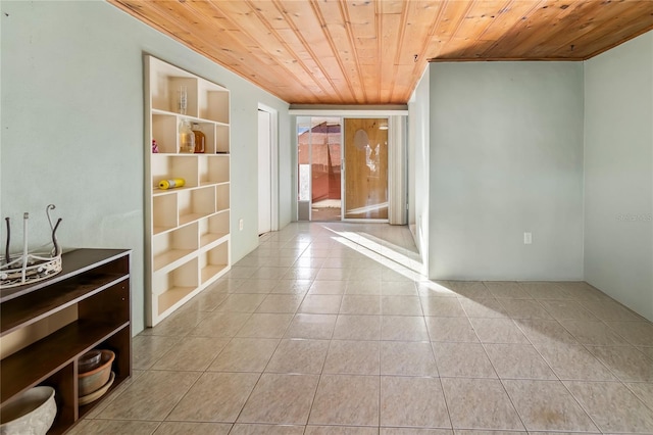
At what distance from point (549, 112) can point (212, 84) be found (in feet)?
10.7

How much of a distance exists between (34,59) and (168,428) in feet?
5.99

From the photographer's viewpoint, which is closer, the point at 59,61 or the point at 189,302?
the point at 59,61

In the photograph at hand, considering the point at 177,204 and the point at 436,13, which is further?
the point at 177,204

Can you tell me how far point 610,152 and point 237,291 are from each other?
11.6 feet

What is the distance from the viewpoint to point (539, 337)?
297 cm

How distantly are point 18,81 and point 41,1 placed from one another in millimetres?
436

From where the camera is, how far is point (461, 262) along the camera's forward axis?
442 cm

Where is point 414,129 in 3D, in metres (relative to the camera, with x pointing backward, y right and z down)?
(-6.69, 1.36, -1.36)

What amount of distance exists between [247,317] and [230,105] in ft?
8.03

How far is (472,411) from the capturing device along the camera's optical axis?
2098 millimetres

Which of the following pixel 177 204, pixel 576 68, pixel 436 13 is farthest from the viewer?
pixel 576 68

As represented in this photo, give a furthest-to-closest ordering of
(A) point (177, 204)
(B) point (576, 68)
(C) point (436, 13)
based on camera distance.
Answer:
(B) point (576, 68), (A) point (177, 204), (C) point (436, 13)

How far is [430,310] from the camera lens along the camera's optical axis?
3.53 meters

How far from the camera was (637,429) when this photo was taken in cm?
193

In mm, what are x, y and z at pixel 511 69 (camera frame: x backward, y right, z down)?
(-4188, 1788, -1423)

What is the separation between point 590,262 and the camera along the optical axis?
4168 mm

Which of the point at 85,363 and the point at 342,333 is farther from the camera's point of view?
the point at 342,333

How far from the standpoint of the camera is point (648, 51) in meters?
3.19

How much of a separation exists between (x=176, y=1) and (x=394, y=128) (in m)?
6.06

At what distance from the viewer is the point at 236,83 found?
16.4 ft

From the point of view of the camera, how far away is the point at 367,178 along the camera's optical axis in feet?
28.2

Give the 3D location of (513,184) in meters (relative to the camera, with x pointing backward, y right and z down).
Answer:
(-4.29, 1.85, -0.33)
